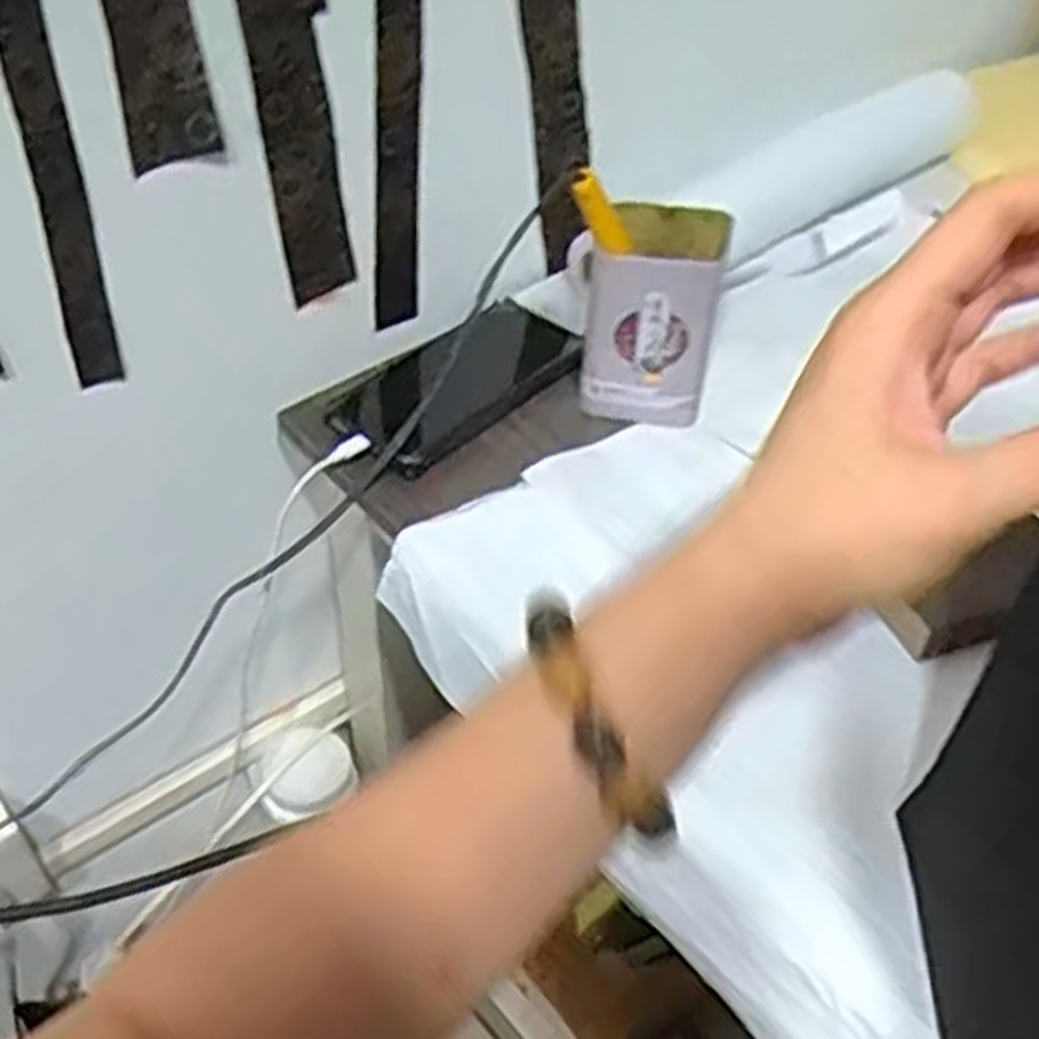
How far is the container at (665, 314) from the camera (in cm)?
69.4
